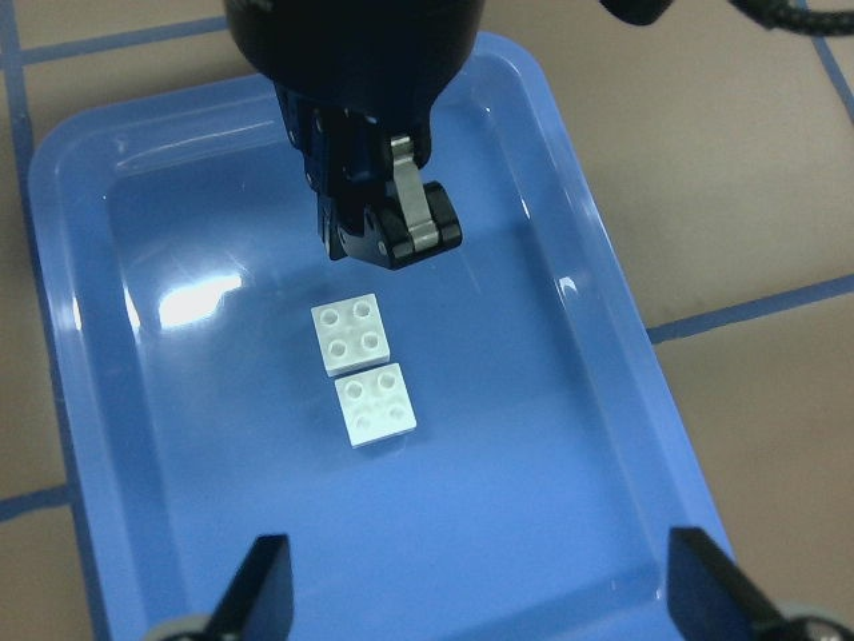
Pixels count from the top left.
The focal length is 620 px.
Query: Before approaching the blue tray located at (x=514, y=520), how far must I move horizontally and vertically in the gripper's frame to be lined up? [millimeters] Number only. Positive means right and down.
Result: [+29, +56]
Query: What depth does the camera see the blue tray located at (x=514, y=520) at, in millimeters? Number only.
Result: 305
